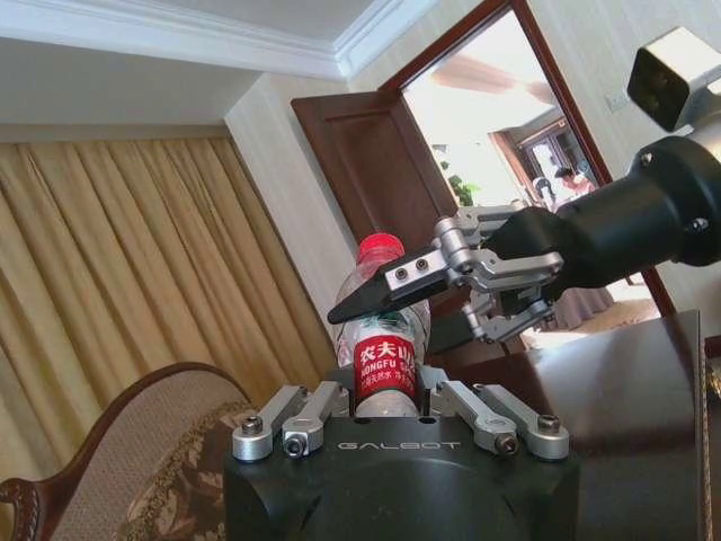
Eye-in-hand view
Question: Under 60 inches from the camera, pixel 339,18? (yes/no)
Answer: no

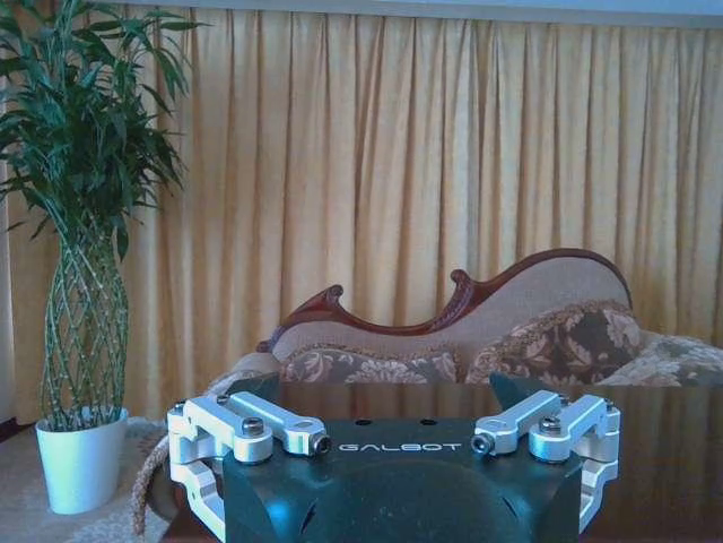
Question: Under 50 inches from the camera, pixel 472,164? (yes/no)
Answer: no

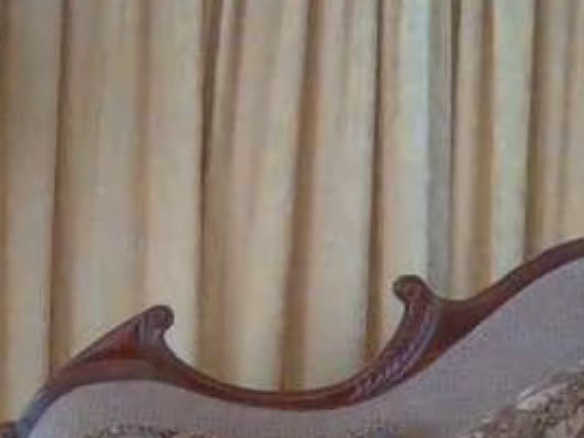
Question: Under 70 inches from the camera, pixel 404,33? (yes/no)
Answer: no

